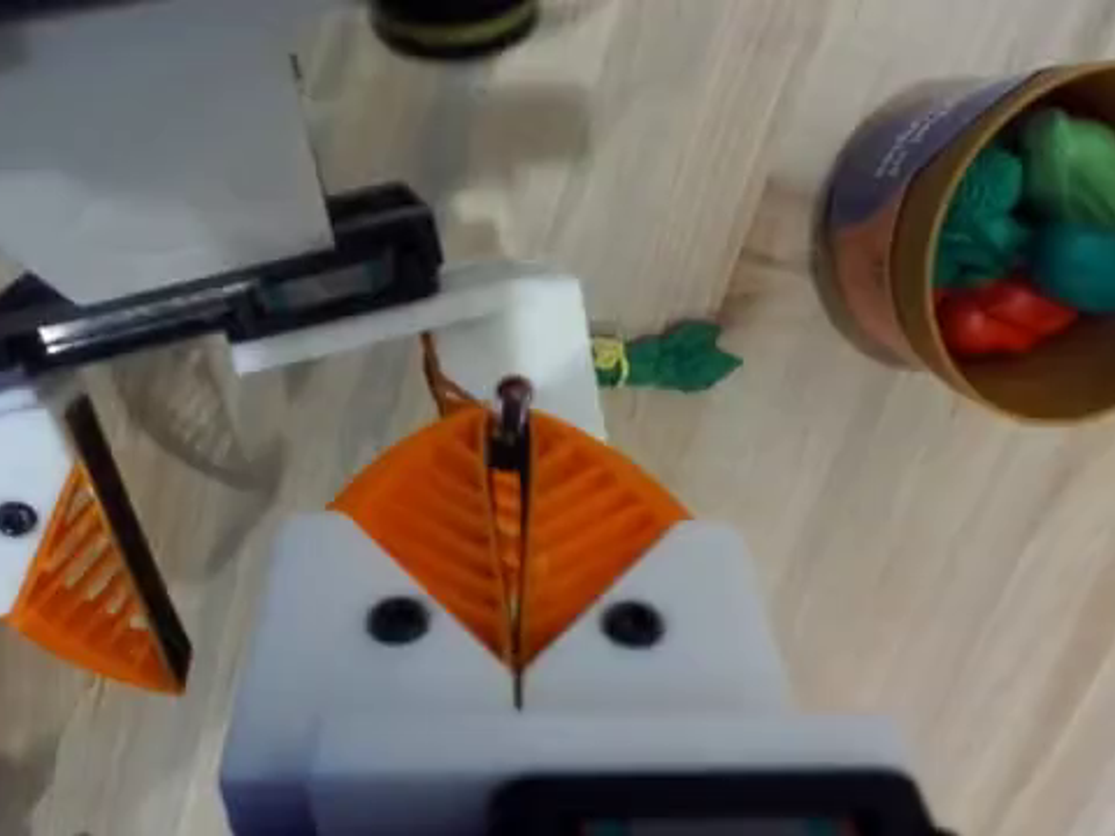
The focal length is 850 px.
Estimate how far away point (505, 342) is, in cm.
21.4
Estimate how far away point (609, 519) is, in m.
0.167
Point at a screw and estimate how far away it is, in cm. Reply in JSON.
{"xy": [630, 618], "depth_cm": 14.1}
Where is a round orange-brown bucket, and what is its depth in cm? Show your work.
Location: (914, 147)
Opposite edges: (1023, 77), (1023, 419)
Span in pixels = 419 - 77 = 342 px
Real span ≈ 13.4 cm
Distance from the camera = focal length * real span / span in pixels = 850 * 13.4 / 342 = 33.3 cm
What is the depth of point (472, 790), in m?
0.096
